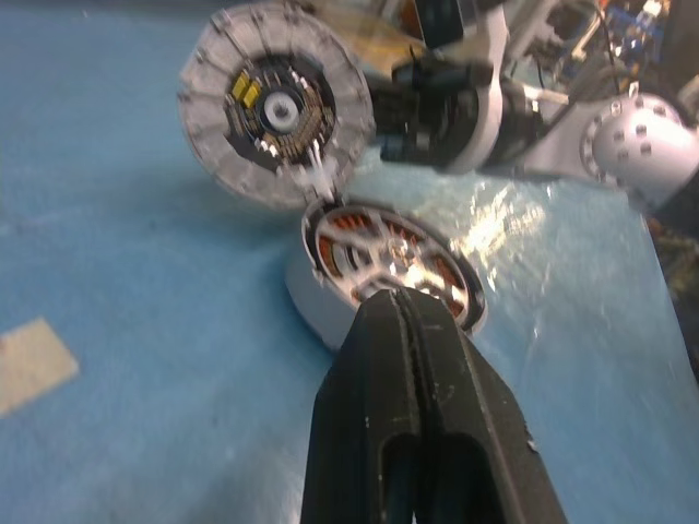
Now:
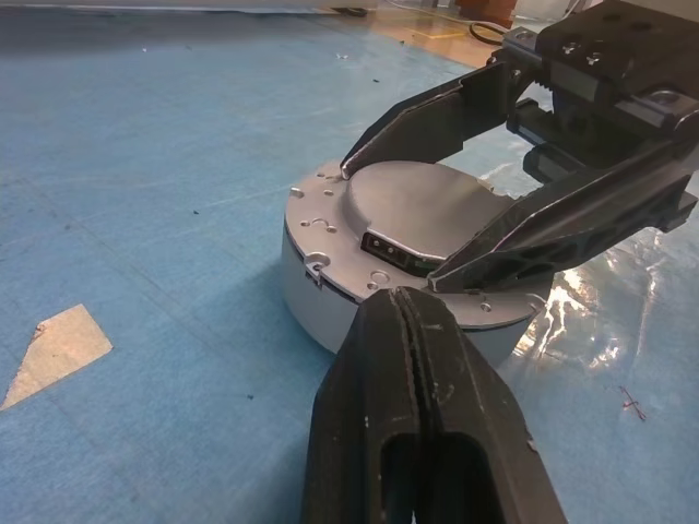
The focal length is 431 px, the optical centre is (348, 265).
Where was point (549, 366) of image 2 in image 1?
hidden
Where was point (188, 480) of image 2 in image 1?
out of view
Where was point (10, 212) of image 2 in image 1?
out of view
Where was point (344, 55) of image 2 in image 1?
hidden
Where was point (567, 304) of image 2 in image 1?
hidden
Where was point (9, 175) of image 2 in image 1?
out of view
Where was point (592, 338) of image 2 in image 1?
hidden
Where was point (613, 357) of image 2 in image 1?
hidden
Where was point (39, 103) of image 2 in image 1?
out of view
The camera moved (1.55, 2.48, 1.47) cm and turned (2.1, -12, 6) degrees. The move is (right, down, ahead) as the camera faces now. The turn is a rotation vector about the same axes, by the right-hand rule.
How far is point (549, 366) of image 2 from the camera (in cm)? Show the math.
In image 1: hidden, so can't triangulate
Depth ~ 15.7 cm
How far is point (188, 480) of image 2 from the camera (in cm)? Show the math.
In image 1: out of view, so can't triangulate
Depth ~ 10.4 cm
